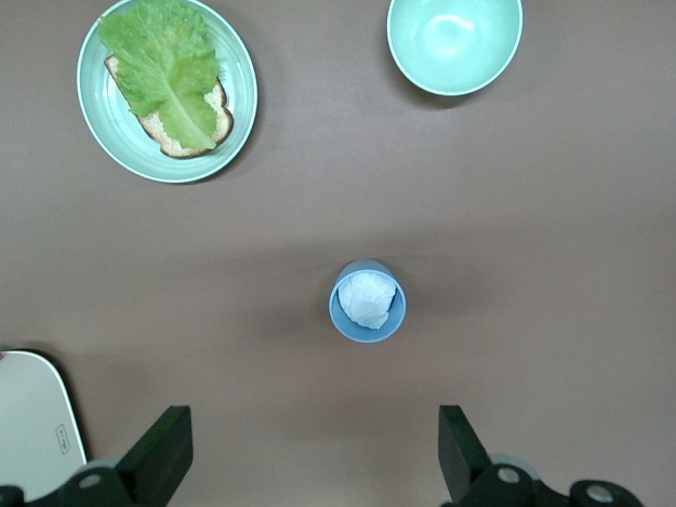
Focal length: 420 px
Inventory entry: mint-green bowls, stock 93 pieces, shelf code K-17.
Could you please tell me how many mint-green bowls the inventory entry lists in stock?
93 pieces

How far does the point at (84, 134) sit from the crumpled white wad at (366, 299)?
0.384 m

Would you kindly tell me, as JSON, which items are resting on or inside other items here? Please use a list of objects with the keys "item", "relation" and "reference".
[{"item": "lettuce leaf", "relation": "on", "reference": "slice of bread"}, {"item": "slice of bread", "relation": "on", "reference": "plate"}, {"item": "white wad", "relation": "in", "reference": "blue cup"}]

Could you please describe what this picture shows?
Two black gripper jaws reach in from the bottom of a view of a plain grey-brown surface holding a plate of bread and lettuce, an empty mint-green bowl, a blue cup with a white wad inside, and part of a white rounded object.

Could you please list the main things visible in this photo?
Plate, bread, lettuce, bowl, blue cup, white wad, white rounded object, black gripper jaws

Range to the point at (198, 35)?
0.447 m

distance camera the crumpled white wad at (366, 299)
0.461 m

